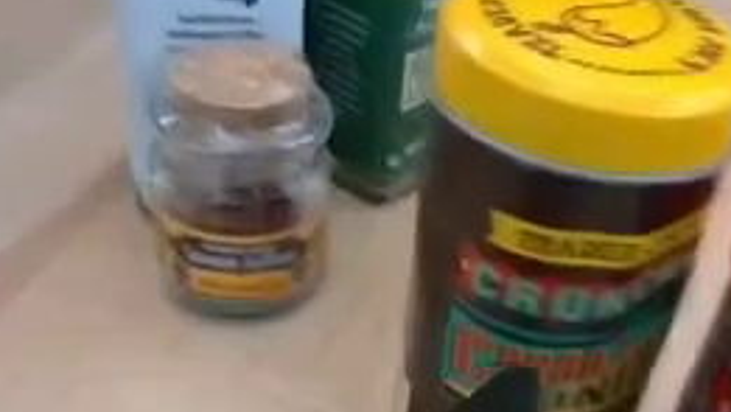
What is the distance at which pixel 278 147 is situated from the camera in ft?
0.713

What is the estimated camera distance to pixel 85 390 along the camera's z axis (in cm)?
22.8

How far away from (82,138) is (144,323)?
8.9cm

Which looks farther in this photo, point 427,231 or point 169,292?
point 169,292

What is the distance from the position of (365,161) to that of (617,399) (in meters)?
0.137

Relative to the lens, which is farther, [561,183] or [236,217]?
[236,217]

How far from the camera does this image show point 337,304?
0.262 metres

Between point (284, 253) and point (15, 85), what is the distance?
0.483ft

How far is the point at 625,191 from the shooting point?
13.0 cm

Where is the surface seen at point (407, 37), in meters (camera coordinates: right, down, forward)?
(0.012, -0.044, 0.245)

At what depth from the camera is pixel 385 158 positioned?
0.275m

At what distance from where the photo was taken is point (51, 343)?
240 mm

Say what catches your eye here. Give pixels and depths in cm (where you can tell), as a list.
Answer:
- small clear jar (236, 175)
- yellow-lid jar (583, 245): 13.6 cm

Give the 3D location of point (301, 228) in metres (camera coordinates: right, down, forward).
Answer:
(-0.015, 0.006, 0.234)

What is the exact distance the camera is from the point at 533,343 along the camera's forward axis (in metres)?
0.148

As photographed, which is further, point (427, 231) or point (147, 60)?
point (147, 60)

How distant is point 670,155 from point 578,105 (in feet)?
0.053

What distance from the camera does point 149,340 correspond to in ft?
0.802
